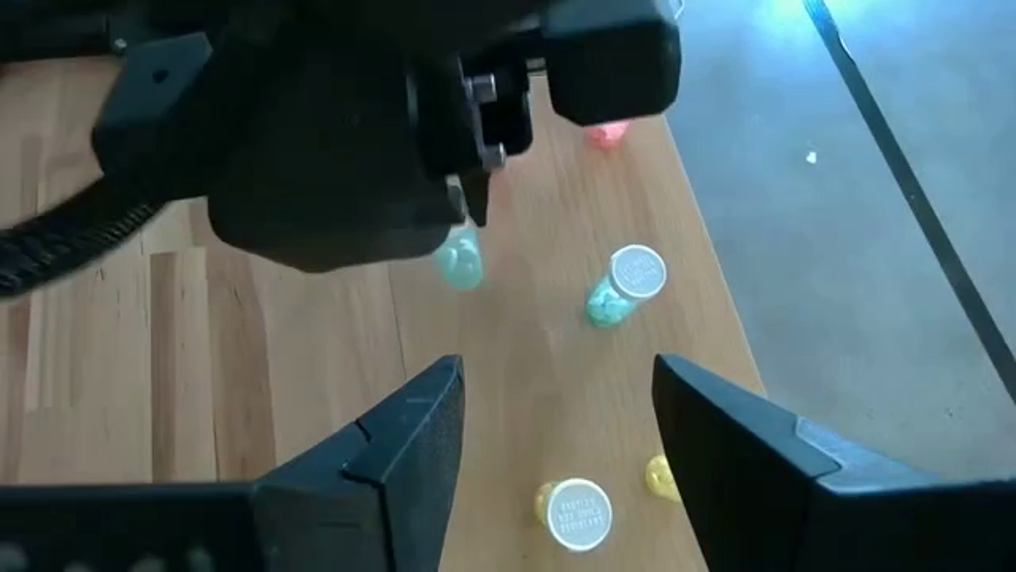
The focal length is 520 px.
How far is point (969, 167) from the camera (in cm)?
162.8
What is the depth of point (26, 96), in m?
0.46
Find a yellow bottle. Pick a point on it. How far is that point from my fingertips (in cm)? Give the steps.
Where the fingertips would meet: pixel (568, 373), depth: about 10.9 cm
Yellow bottle: pixel (575, 509), depth: about 20.6 cm
Ahead = object depth - fingertip depth = 20.6 - 10.9 = 9.7 cm
Right of the fingertips: about 1.2 cm
Down from the fingertips: about 7.1 cm
Distance = sqrt(ahead^2 + right^2 + down^2) = sqrt(9.7^2 + 1.2^2 + 7.1^2) = 12.1 cm
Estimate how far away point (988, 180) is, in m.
1.62
